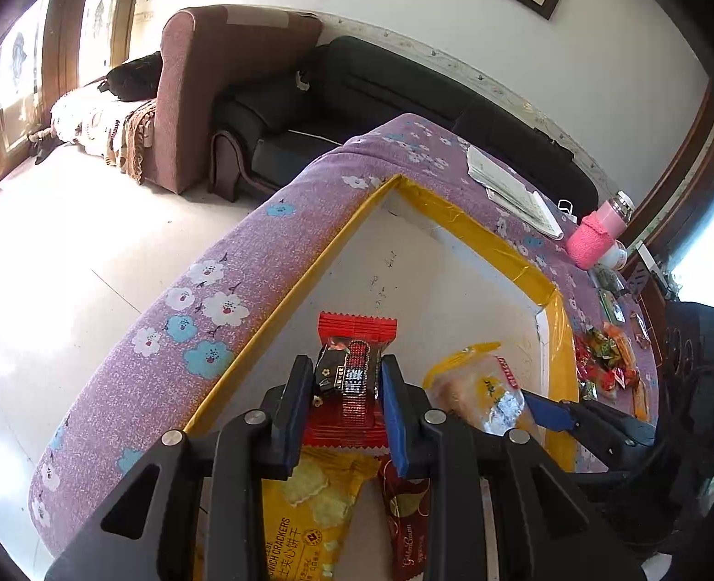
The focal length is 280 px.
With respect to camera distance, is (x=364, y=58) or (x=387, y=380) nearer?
(x=387, y=380)

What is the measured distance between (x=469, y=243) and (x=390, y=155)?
16.7 cm

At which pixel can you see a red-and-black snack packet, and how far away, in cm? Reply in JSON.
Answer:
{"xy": [354, 329], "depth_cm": 13.2}

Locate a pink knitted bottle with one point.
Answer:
(594, 237)

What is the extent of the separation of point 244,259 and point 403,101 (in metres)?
1.39

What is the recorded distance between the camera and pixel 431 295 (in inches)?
8.93

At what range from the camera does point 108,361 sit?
0.354ft

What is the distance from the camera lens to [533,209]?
1.540 feet

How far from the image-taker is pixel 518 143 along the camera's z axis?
1163mm

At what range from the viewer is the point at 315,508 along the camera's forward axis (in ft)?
0.29

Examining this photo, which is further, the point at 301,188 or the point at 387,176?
the point at 387,176

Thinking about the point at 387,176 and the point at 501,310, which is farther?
the point at 387,176

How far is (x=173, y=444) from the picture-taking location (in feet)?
0.19

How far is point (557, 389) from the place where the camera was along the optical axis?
7.70 inches

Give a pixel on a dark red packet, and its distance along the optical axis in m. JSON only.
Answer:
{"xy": [405, 512], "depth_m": 0.112}

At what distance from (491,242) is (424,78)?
4.416 ft

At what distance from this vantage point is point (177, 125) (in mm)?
823

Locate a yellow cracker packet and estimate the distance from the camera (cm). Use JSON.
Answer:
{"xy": [310, 498], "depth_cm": 9.2}

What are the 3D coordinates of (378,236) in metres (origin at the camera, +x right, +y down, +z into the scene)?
(0.018, -0.047, 0.240)

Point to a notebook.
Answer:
(511, 192)

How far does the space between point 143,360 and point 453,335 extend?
0.21 metres

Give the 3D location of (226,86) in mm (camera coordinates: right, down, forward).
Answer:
(-550, -878, 880)
